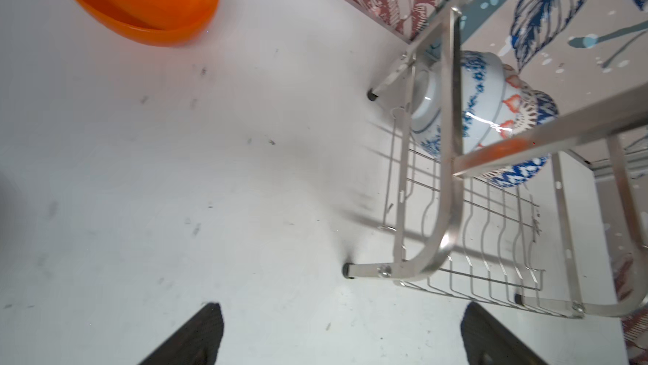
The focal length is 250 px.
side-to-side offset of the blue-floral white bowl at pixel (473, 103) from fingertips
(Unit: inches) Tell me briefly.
4.9 inches right, roughly.
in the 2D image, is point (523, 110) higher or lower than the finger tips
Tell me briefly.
Point (523, 110) is higher in the 2D image.
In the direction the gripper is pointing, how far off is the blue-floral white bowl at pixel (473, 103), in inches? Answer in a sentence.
That'd be 6.5 inches.
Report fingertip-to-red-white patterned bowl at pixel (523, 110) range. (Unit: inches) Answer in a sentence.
It's 10.6 inches.
